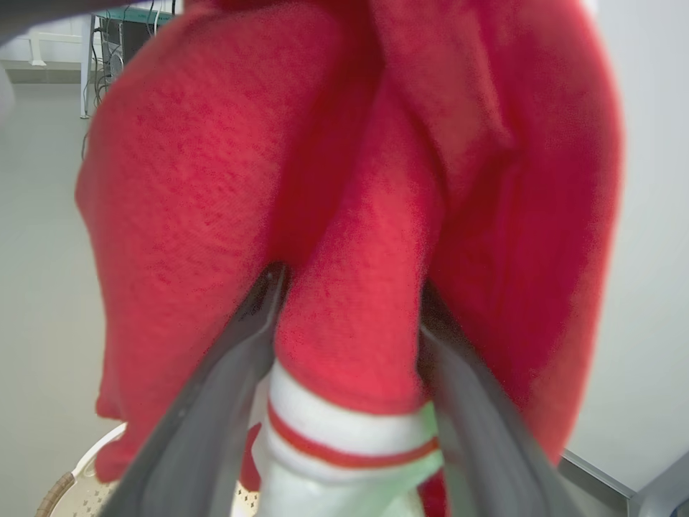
distance from camera to the surface at (x=21, y=339): 62.8 cm.
dist the surface at (x=11, y=248) to the surface at (x=39, y=466): 60.3 cm.
the surface at (x=44, y=176) compared to the surface at (x=65, y=266), nearer: The surface at (x=65, y=266).
